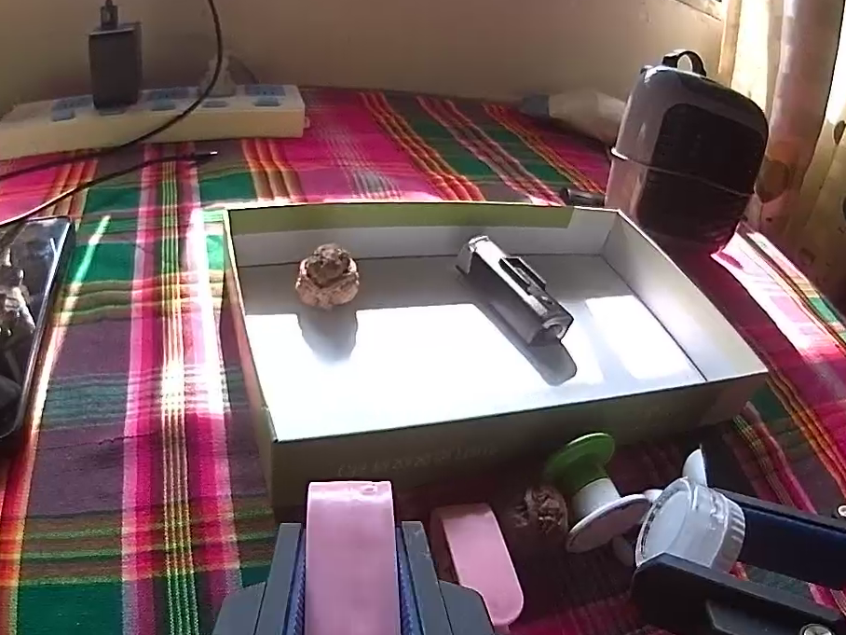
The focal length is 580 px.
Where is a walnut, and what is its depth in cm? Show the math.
Position in the image: (327, 276)
Edge pixels: (294, 287), (356, 268)
Size in pixels = sqrt((356 - 294)^2 + (287 - 268)^2) = 65 px
Physical size: about 2.9 cm
Distance = focal length * physical size / size in pixels = 580 * 2.9 / 65 = 25.9 cm
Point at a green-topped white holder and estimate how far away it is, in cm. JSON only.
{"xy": [583, 475], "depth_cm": 19.0}
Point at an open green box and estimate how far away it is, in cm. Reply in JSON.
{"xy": [499, 456], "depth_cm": 20.4}
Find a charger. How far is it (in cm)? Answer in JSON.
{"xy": [115, 63], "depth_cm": 36.9}
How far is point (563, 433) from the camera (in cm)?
20.5
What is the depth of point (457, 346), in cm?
26.2
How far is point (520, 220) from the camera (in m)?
0.310
